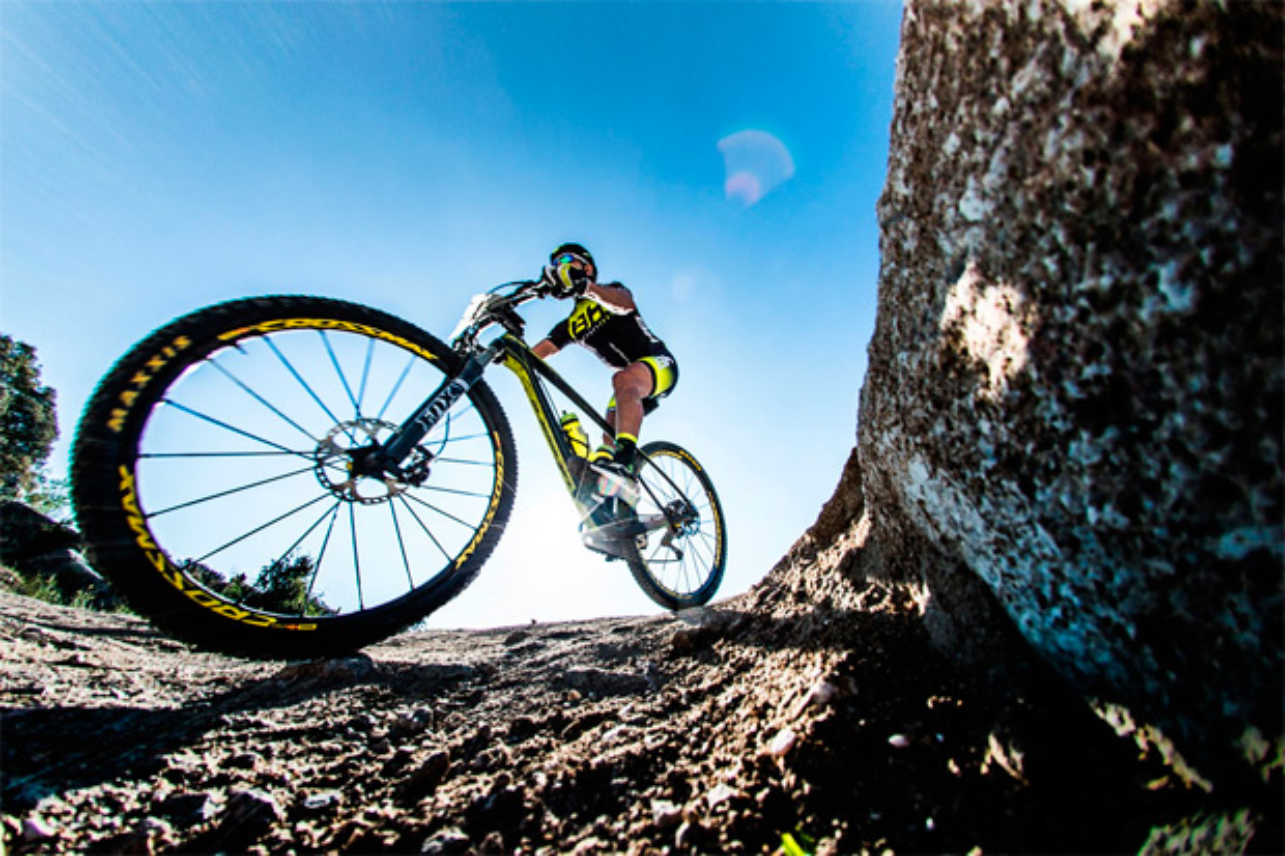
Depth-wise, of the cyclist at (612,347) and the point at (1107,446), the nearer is the point at (1107,446).
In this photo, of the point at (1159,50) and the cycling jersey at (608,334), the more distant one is the cycling jersey at (608,334).
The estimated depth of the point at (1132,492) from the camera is 35.2 in.
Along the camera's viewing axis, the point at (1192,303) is 33.4 in out.
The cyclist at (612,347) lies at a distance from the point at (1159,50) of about 89.9 in.
